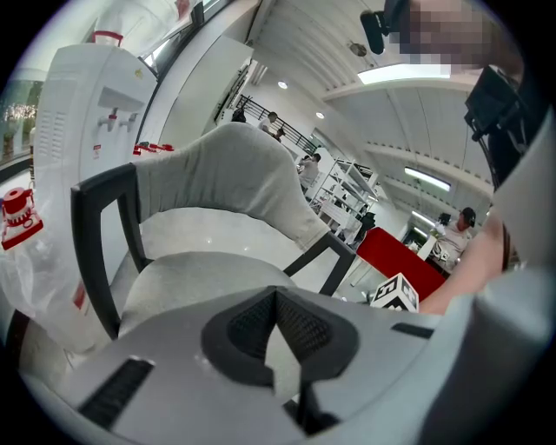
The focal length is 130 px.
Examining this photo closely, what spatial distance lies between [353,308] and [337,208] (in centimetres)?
301.6

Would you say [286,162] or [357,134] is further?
[357,134]

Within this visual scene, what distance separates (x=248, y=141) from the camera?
13.61 inches

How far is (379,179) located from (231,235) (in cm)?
530.6

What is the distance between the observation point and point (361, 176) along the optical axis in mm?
3120

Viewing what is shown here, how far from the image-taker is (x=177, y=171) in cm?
23.3

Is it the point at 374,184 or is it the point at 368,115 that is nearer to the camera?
the point at 368,115

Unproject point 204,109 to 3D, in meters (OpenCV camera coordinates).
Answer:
(-0.711, -1.136, 0.969)

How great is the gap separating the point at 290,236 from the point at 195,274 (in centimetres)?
31.9

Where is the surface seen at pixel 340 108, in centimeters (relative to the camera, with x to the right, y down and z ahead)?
(153.2, -271.6, 230.5)

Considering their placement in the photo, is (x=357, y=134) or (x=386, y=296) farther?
(x=357, y=134)

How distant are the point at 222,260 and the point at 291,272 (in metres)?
0.25

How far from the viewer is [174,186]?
9.52 inches

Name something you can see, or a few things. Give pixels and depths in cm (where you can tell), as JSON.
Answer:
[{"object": "seat", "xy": [195, 279], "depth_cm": 24.5}, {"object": "white water dispenser", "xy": [96, 105]}]

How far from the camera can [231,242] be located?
1152 millimetres

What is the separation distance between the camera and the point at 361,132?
108.35 inches

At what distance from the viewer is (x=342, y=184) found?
129.67 inches

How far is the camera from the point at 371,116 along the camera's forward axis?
6.567ft
